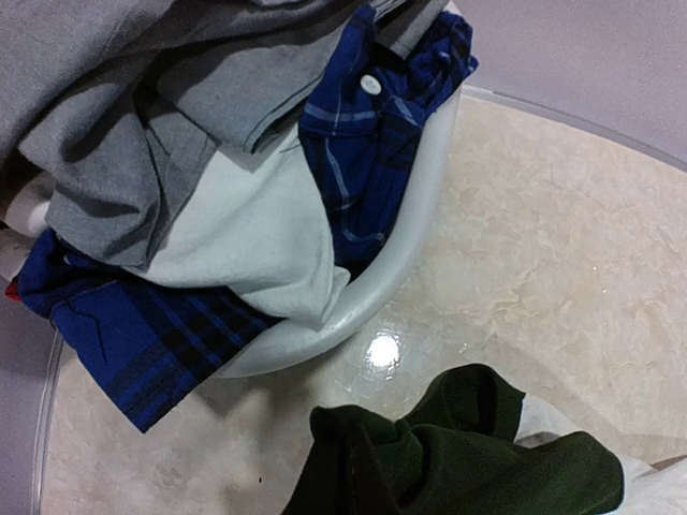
Input: depth check: pixel (291, 444) vs the grey T-shirt at (118, 118), which is farther
Output: pixel (291, 444)
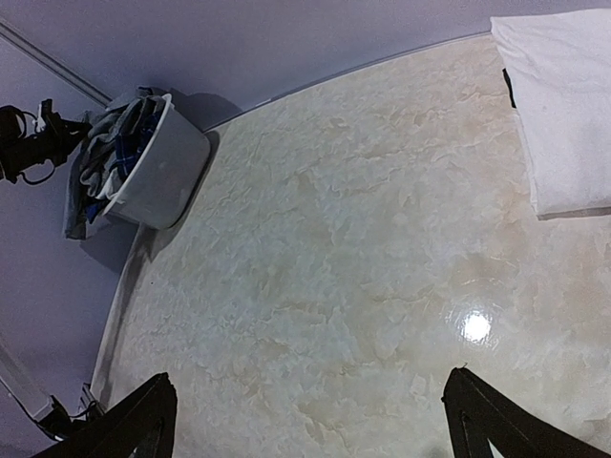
Input: depth check: pixel (211, 142) vs the folded white cloth at (564, 105), which is farther
Output: pixel (211, 142)
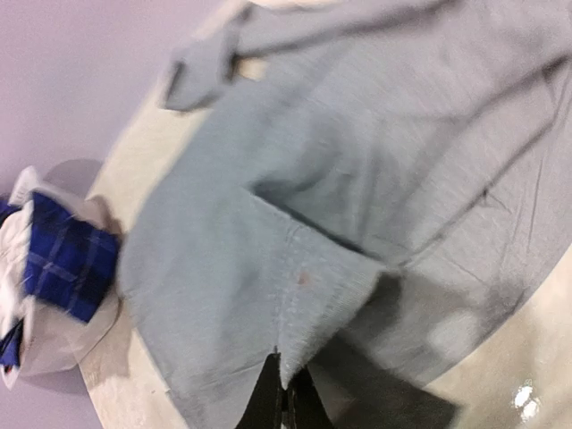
Input: depth check: pixel (466, 311) vs pixel (240, 285), which is farther
Output: pixel (240, 285)
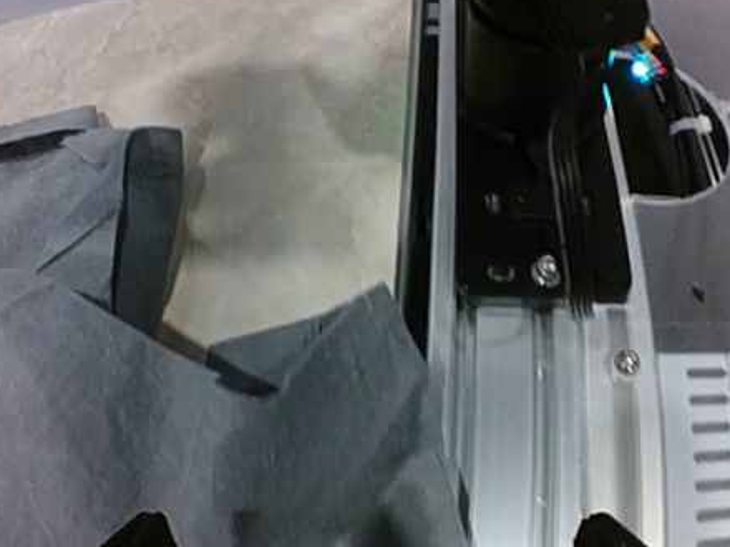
Input: depth check: the metal rail at (525, 433) vs pixel (267, 181), which is farther
Output: pixel (267, 181)
